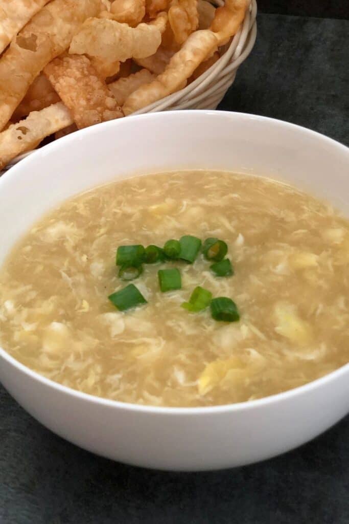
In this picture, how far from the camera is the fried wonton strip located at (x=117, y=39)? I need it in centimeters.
Approximately 52.3 centimeters.
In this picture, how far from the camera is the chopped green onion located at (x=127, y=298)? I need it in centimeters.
Approximately 42.3 centimeters.
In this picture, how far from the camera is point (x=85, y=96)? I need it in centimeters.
Approximately 52.5 centimeters.
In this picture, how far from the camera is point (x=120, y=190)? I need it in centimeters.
Approximately 50.3 centimeters.
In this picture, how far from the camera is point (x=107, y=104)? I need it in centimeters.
Approximately 53.4 centimeters.
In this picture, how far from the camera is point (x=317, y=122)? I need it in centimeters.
Approximately 61.9 centimeters.
